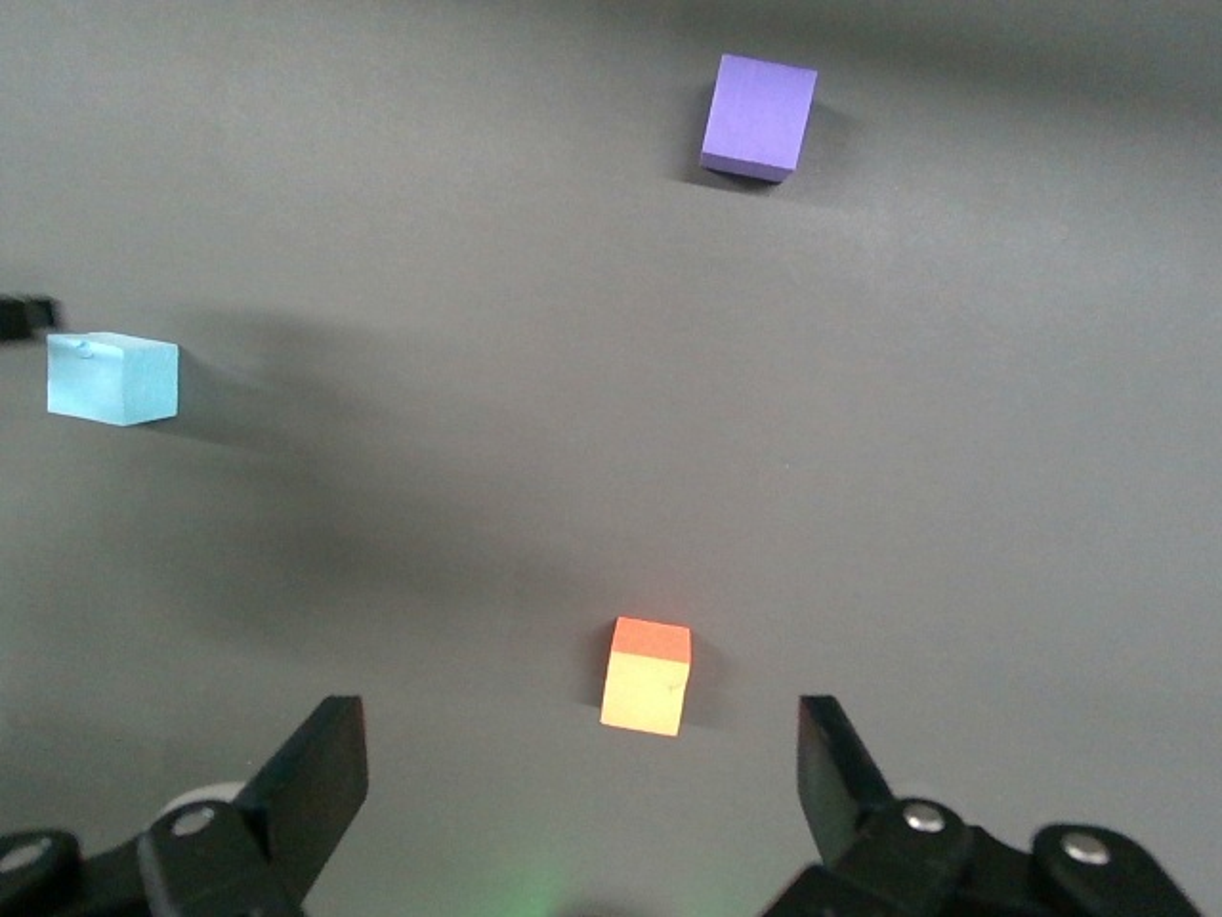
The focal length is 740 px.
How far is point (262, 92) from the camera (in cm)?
54.2
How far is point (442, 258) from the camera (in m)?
0.558
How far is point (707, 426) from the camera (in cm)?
56.9
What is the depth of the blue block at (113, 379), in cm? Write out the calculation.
Real span ≈ 7.2 cm
Opposite edges: (113, 333), (113, 425)
Span in the image = 425 − 333 = 92 px
Distance from the camera = focal length × real span ÷ span in the image = 740 × 7.2 ÷ 92 = 57.9 cm
